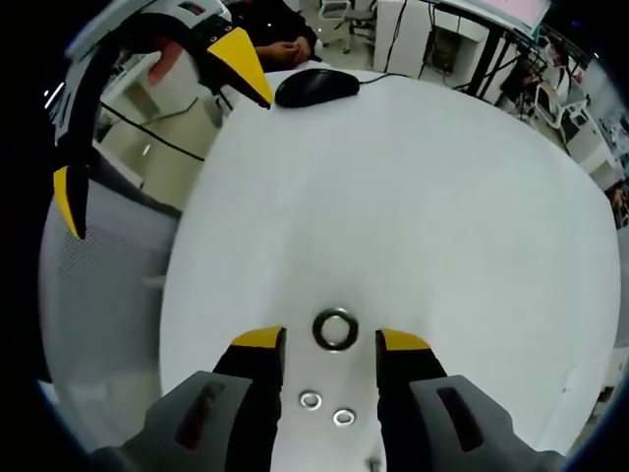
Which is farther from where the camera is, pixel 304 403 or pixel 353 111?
pixel 353 111

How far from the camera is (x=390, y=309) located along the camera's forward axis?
0.491ft

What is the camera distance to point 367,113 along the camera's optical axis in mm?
208

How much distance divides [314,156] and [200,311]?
7.25 inches

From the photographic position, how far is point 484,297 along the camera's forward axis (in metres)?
0.142

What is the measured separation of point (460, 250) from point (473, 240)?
0.020 metres

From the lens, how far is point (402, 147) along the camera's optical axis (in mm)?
191

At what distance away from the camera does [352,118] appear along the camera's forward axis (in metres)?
0.207

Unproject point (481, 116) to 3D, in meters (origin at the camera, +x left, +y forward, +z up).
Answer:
(-0.239, 0.201, 0.186)

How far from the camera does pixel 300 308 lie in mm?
156

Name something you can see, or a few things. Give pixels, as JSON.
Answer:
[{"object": "large dark metal ring washer", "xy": [334, 329]}]

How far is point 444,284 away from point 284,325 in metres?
0.136

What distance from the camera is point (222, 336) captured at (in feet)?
0.505

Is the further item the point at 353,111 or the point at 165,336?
the point at 353,111

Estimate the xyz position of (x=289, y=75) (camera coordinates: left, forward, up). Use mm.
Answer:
(51, 251, 261)

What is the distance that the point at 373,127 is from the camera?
0.201m

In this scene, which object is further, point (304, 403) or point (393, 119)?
point (393, 119)

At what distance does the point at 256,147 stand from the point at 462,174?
22.6cm
